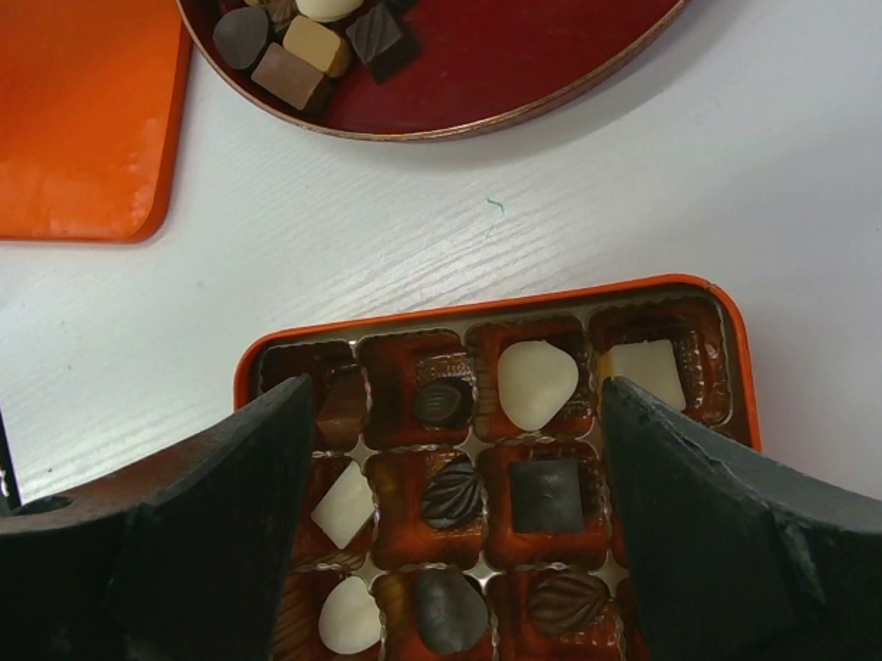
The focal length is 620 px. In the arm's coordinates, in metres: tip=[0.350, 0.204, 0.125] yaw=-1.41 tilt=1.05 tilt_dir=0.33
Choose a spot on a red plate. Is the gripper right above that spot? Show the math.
Red plate: at (525, 36)
Spot straight below the gripper: (523, 395)
Gap right in the image ~ 0.000 m
Gap up in the image ~ 0.159 m
Image right, in the arm's axes = (cos(yaw), sin(yaw)) = (cos(-1.41), sin(-1.41)) = (0.160, -0.987)
Image up, in the arm's axes = (-sin(yaw), cos(yaw)) = (0.987, 0.160)
Move = gap right * image right + gap up * image up = 0.000 * (0.160, -0.987) + 0.159 * (0.987, 0.160) = (0.157, 0.025) m
New position = tip + move = (0.350, 0.204) + (0.157, 0.025) = (0.507, 0.229) m
Distance to move = sqrt(0.157**2 + 0.025**2) = 0.159 m
Lined up (within 0.02 m)? 0.159 >= 0.02, so no
